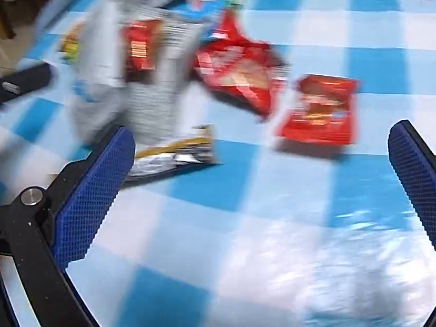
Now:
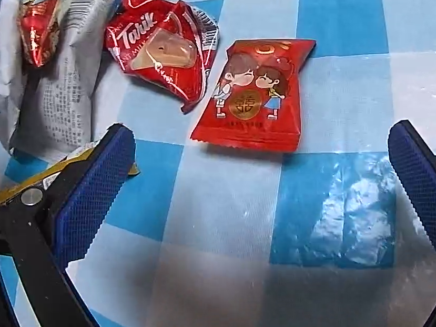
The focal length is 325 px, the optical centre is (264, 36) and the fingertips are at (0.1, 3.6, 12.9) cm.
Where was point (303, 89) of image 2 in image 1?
[350, 112]
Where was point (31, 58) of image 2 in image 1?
[133, 63]
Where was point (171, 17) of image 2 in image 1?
[257, 51]
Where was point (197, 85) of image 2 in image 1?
[271, 103]
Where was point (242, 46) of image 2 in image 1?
[313, 78]
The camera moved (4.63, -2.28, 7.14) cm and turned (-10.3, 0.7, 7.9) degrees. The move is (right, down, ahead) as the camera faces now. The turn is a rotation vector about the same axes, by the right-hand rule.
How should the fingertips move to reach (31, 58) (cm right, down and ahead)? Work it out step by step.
Match in image 1: (133, 63)
Lens distortion: too large to triangulate
Depth ≈ 16.9 cm
Right of the camera ≈ -14.9 cm
Down from the camera ≈ 1.4 cm
Offset = (right, down, depth) − fingertips = (-14.9, 1.4, 16.9) − (0.1, 3.6, 12.9) = (-15.0, -2.2, 4.0) cm
Would closing now pinch that exact spot? no
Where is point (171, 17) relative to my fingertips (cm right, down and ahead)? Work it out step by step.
Match in image 1: (257, 51)
Lens distortion: small
Corrected for the turn = (257, 51) rotated by (10.3, -0.7, -7.9) degrees = (251, -6)
Shift in x = 251 − 171 = 80 px
Pixels from centre = 251 − 264 = -13 px
Depth = (focal length × move right − pixels from centre × move ahead) / shift = (325 × 4.63 − (-13) × 7.14) / 80 = (1504.75 − (-92.82)) / 80 = 1597.57 / 80 = 20.0 cm
Right of the camera ≈ -5.9 cm
Down from the camera ≈ -1.2 cm
Offset = (right, down, depth) − fingertips = (-5.9, -1.2, 20.0) − (0.1, 3.6, 12.9) = (-6.0, -4.8, 7.1) cm
Would closing now pinch that exact spot? no
